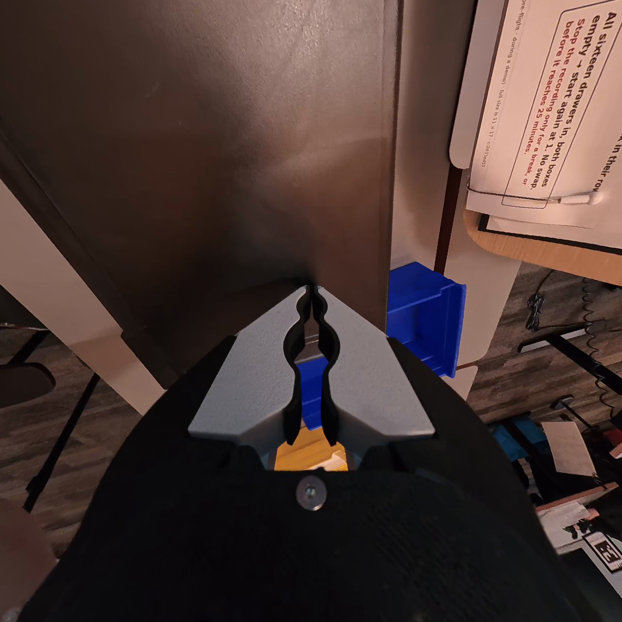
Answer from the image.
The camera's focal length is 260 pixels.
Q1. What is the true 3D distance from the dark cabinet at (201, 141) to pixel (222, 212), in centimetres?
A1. ~2.8 centimetres.

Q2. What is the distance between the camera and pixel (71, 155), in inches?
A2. ~3.8 inches.

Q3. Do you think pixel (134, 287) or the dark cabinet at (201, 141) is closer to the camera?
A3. The dark cabinet at (201, 141).

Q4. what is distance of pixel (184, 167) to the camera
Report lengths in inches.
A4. ~4.2 inches.

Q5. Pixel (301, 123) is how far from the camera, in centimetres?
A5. ~10.7 centimetres.

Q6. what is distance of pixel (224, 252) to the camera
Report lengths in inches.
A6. ~5.1 inches.

